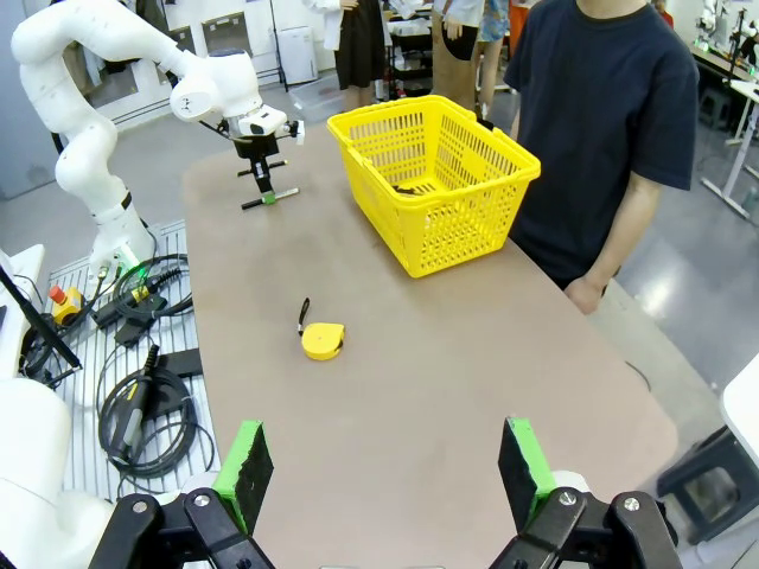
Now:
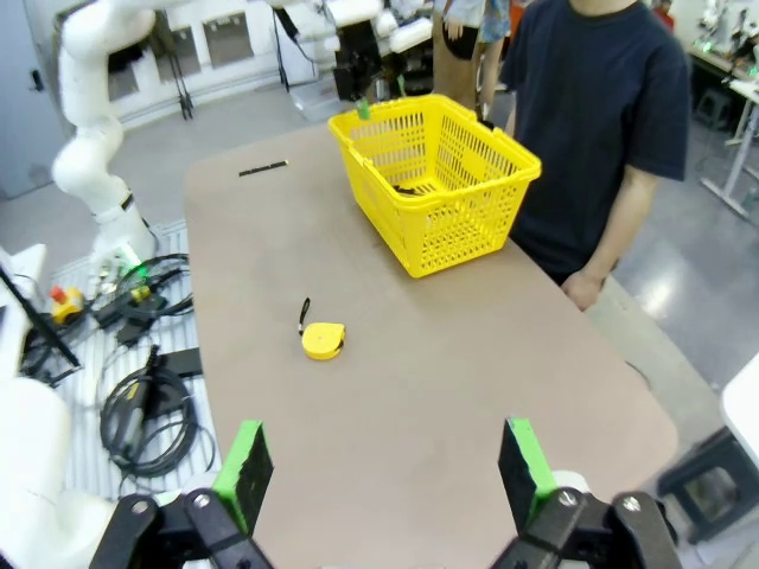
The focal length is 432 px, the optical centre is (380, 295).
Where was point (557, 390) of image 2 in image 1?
[558, 390]
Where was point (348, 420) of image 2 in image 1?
[347, 420]
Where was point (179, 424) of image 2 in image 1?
[178, 425]
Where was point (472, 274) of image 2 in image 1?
[472, 274]
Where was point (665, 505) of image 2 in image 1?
[665, 505]
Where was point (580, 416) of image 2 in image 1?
[580, 416]
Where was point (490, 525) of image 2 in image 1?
[491, 526]
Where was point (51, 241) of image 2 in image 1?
[50, 241]
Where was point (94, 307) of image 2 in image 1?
[93, 308]
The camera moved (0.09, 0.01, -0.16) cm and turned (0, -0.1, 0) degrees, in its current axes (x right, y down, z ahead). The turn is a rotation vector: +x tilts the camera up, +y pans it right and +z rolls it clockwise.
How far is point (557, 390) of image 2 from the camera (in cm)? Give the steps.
Same point in image 1: (558, 390)
Lens distortion: too large to triangulate
Depth ≈ 57.3 cm
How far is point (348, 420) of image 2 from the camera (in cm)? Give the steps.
Same point in image 1: (347, 420)
Lens distortion: small
Without the rotation = (347, 420) rotated by (0, 0.1, 0) degrees = (348, 420)
Shift in x = 348 − 348 = 0 px, too small to triangulate
Depth ≈ 56.5 cm
